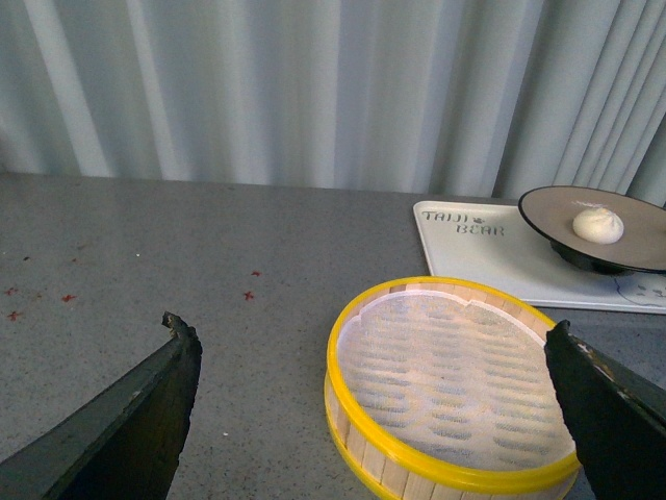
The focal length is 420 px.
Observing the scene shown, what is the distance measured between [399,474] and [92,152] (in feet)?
2.528

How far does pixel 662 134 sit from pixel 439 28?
0.450 m

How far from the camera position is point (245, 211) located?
703 millimetres

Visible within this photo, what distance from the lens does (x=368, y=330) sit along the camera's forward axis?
1.359 ft

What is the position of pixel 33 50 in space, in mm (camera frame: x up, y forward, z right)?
(343, 688, -499)

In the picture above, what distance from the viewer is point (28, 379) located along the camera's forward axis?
1.253 feet

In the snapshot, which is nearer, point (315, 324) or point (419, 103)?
point (315, 324)

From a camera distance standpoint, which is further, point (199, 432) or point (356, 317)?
point (356, 317)

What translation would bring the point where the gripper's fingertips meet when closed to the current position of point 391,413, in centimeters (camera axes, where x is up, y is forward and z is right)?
(-11.1, 24.2, 3.9)

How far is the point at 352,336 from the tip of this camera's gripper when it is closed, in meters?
0.298

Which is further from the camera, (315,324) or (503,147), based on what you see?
(503,147)

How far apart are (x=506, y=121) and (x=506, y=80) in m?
0.072

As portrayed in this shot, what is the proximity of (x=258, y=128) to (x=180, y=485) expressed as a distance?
0.584 meters

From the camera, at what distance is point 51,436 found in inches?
2.53

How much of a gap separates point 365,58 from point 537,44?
0.884 ft

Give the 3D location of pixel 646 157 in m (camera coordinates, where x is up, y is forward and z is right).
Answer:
(0.181, 0.756, 0.578)

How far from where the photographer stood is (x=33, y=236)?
60.8cm

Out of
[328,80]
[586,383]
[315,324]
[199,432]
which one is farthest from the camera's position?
[328,80]

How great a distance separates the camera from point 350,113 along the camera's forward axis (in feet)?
2.357

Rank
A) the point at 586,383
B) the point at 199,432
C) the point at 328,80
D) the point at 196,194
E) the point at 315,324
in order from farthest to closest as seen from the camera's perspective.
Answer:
the point at 196,194 > the point at 328,80 > the point at 315,324 > the point at 199,432 > the point at 586,383

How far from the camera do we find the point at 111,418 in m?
0.068

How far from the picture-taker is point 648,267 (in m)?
0.520

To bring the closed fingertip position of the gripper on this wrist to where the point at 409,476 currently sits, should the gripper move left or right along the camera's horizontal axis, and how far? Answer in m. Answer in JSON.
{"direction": "right", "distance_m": 0.040}

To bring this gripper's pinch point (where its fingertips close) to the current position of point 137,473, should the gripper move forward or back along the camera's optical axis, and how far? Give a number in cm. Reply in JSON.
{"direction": "back", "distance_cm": 2.9}

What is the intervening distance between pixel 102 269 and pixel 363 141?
1.559 ft

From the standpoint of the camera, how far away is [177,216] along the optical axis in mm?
682

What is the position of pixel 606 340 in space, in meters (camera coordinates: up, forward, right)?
(-0.094, 0.462, 0.307)
